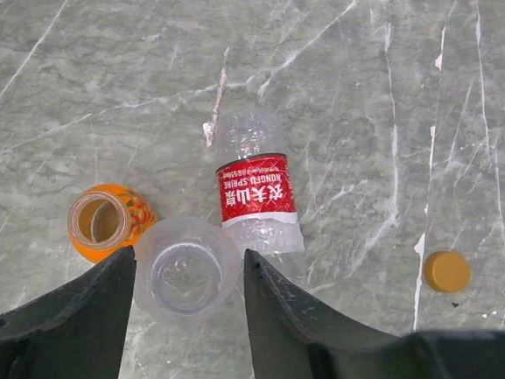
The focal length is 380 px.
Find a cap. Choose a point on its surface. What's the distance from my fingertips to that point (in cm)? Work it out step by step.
Where the fingertips would meet: at (189, 257), depth ≈ 14.9 cm
Cap: at (446, 270), depth ≈ 35.8 cm
Forward = object depth − fingertip depth = 35.8 − 14.9 = 20.9 cm
Right of the fingertips ≈ 23.7 cm
Down from the fingertips ≈ 3.8 cm
Distance = √(forward² + right² + down²) = √(20.9² + 23.7² + 3.8²) = 31.8 cm
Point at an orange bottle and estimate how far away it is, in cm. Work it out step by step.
Pixel: (111, 214)
Opposite edges: (70, 237), (145, 200)
Size in pixels = √((145 − 70)² + (237 − 200)²) = 84 px
True size ≈ 6.1 cm
Distance from the camera = focal length × true size ÷ size in pixels = 380 × 6.1 ÷ 84 = 27.6 cm
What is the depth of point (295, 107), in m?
0.38
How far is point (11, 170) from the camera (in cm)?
35.9
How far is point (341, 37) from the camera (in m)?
0.39
